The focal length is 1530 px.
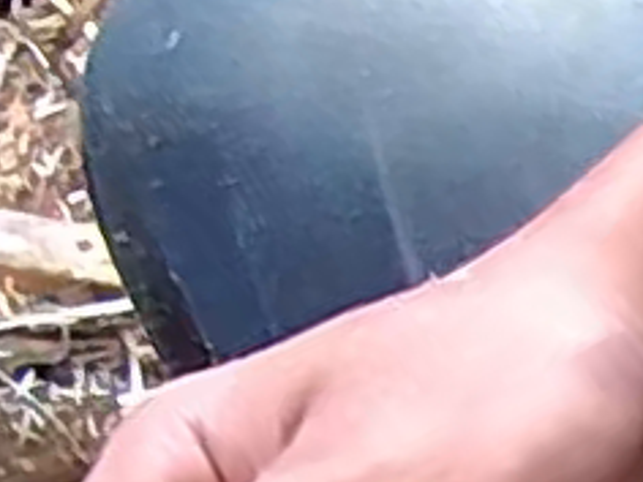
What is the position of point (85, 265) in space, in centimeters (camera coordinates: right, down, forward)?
(-16.9, 1.7, 109.5)

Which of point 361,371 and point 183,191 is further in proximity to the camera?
point 183,191

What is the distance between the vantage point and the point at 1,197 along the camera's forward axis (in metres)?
1.166

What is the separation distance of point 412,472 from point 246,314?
15.5 cm

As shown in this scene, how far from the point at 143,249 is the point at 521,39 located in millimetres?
115

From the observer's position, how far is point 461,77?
35.5 centimetres

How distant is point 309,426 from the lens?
0.233 metres

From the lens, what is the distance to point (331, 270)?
360mm

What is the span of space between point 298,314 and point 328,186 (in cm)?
3.2

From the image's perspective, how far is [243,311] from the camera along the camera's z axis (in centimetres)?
37.5

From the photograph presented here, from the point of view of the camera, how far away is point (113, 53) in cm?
39.5

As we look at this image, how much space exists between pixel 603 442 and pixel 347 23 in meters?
0.153

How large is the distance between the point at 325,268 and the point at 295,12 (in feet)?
0.208

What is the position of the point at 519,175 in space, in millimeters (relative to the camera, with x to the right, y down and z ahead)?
(44, -15, 345)

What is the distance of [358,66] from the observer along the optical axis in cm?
35.7

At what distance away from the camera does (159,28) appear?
0.386m

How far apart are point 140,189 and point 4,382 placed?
2.238 ft

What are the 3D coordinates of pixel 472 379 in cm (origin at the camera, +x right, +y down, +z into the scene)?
(2.3, 2.1, 23.7)

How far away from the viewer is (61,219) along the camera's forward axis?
3.685 feet
